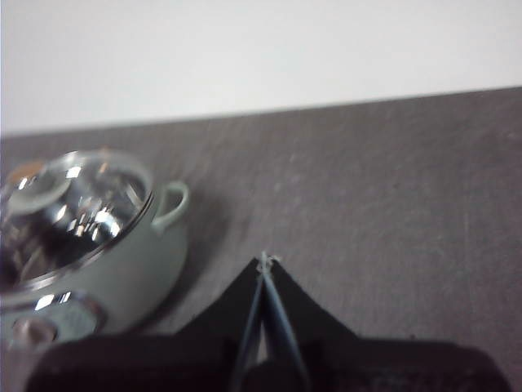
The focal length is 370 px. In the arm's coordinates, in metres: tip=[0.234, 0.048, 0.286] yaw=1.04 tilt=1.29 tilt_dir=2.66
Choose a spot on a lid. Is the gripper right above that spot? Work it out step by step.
Lid: pixel (68, 206)
Going straight down, the gripper lands: below the image
Offset right in the image ~ -0.294 m
Offset up in the image ~ 0.288 m
Image right, in the arm's axes = (cos(yaw), sin(yaw)) = (cos(1.04), sin(1.04)) = (0.506, 0.862)
Image up, in the arm's axes = (-sin(yaw), cos(yaw)) = (-0.862, 0.506)
Move = offset right * image right + offset up * image up = -0.294 * (0.506, 0.862) + 0.288 * (-0.862, 0.506) = (-0.397, -0.108) m
New position = tip + move = (0.234, 0.048) + (-0.397, -0.108) = (-0.163, -0.060) m
Distance to move = sqrt((-0.397)**2 + (-0.108)**2) = 0.411 m
Lined up (within 0.02 m)? 0.411 >= 0.02, so no
